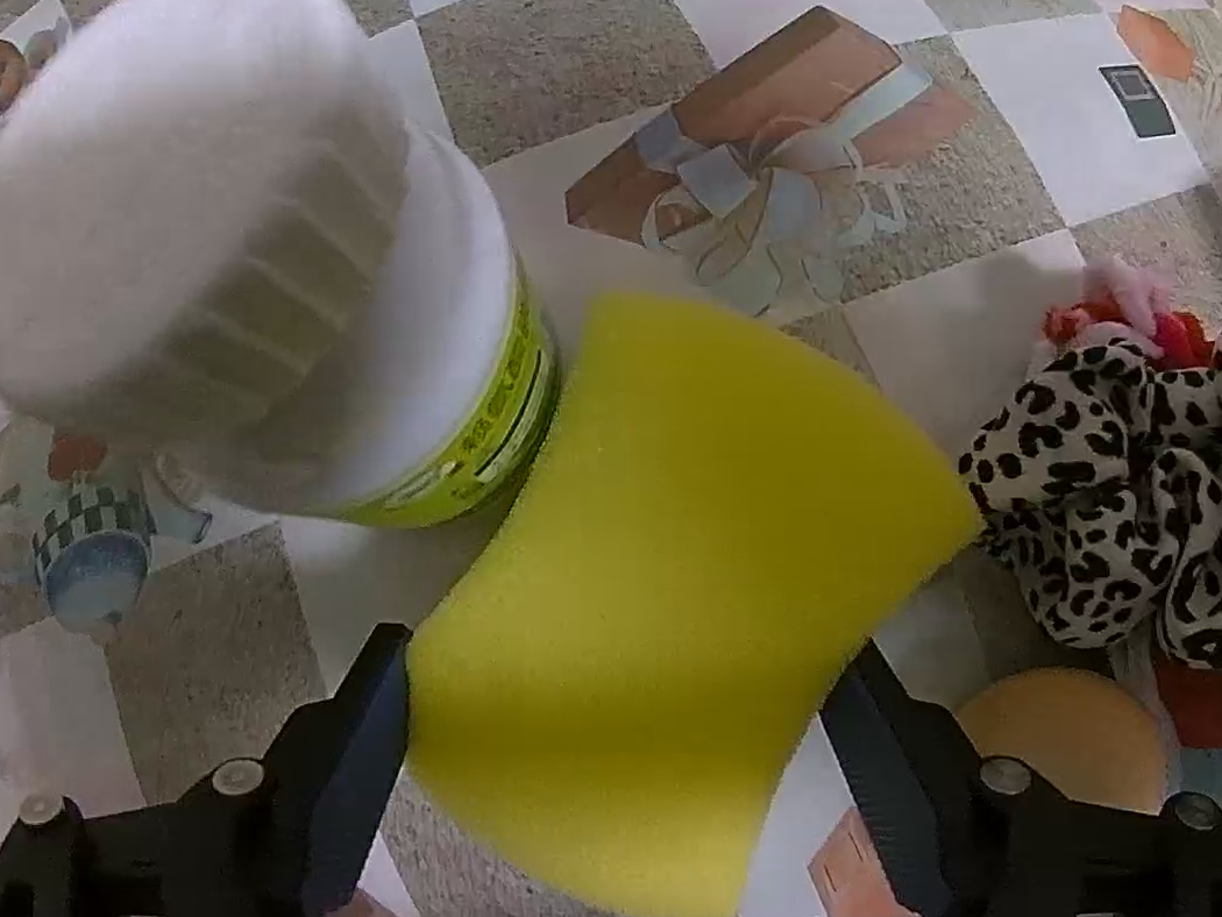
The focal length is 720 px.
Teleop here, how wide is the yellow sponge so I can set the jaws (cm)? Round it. 6 centimeters
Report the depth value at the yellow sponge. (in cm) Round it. 11 centimeters
